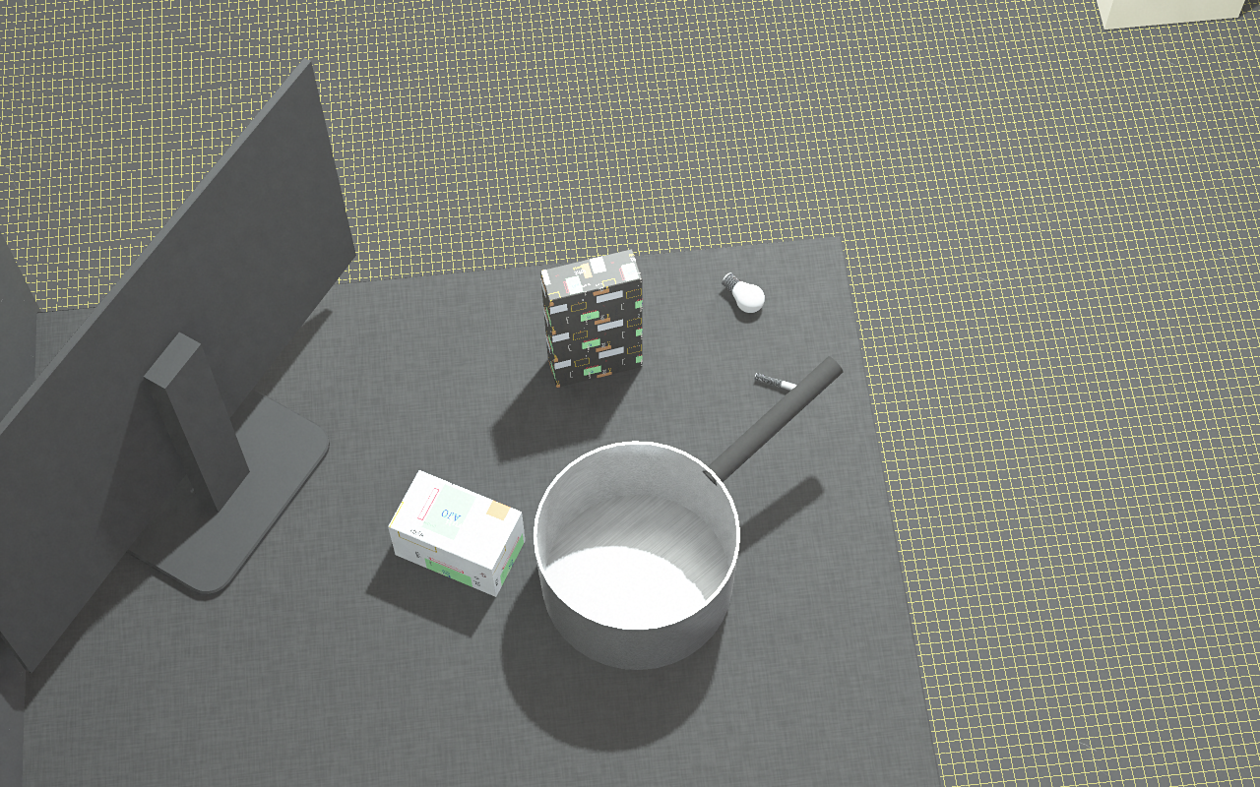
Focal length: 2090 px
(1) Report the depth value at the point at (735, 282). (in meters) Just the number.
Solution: 2.27
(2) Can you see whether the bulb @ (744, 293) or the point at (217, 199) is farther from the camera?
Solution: bulb @ (744, 293)
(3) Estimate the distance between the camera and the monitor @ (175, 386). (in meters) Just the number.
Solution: 1.93
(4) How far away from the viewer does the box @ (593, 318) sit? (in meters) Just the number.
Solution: 2.13
